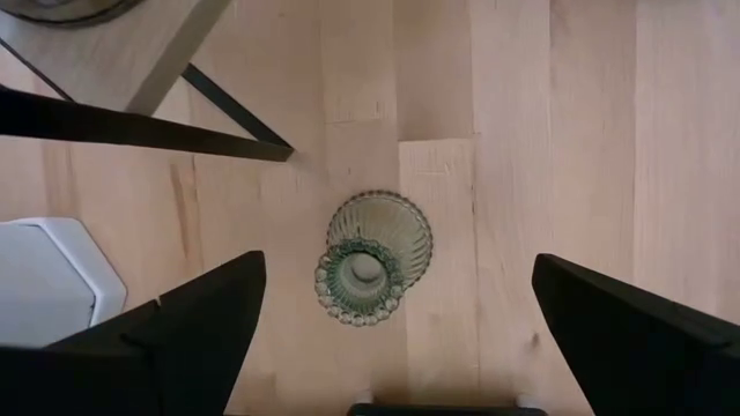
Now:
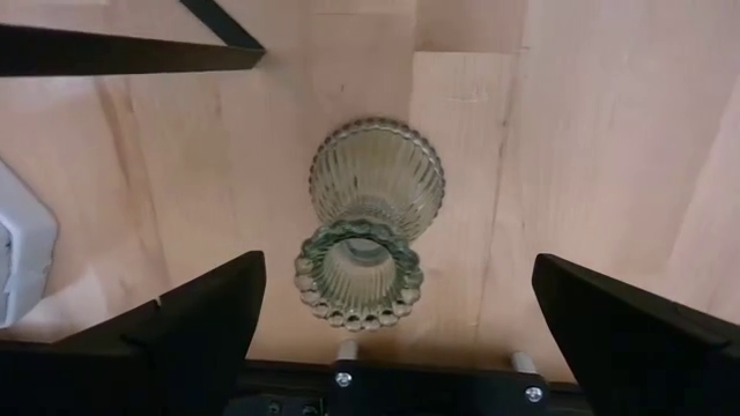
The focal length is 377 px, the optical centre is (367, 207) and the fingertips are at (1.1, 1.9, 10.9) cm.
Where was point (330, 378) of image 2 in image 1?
out of view
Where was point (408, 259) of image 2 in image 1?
[396, 269]
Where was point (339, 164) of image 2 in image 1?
[347, 222]
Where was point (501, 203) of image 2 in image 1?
[480, 252]
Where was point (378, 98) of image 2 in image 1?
[376, 177]
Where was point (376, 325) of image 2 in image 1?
[373, 319]
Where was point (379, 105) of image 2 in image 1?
[377, 182]
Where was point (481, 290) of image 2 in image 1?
[476, 332]
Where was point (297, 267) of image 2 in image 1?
[316, 275]
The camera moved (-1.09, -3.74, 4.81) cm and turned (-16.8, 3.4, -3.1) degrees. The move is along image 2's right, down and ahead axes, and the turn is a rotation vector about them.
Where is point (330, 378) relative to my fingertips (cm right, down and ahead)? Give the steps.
Match in image 1: out of view, so can't triangulate
Depth ≈ 21.5 cm
Right of the camera ≈ -2.2 cm
Down from the camera ≈ 9.9 cm
From the fingertips = (right, down, depth) - fingertips = (-2.2, 9.9, 21.5) - (1.1, 1.9, 10.9) = (-3.3, 8.0, 10.6) cm
Between the fingers? no
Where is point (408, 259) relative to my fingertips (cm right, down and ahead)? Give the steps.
Match in image 1: (396, 269)
Lens distortion: small
Corrected for the turn = (396, 269) rotated by (16.8, -3.4, 3.1) degrees = (373, 158)
Disparity in y = 158 - 259 = -101 px
Pixels from centre = 158 - 207 = -49 px
Depth = (focal length · move down - pixels from centre · move ahead) / disparity = (377 · (-3.74) - (-49) · 4.81) / (-101) = (-1409.98 - (-235.69)) / (-101) = -1174.29 / (-101) = 11.6 cm
Right of the camera = (x - centre x) · depth / focal length = (408 - 367) · 11.6 / 377 = 1.3 cm
Down from the camera = (y - centre y) · depth / focal length = (259 - 207) · 11.6 / 377 = 1.6 cm
From the fingertips = (right, down, depth) - fingertips = (1.3, 1.6, 11.6) - (1.1, 1.9, 10.9) = (0.2, -0.3, 0.7) cm
Between the fingers? maybe
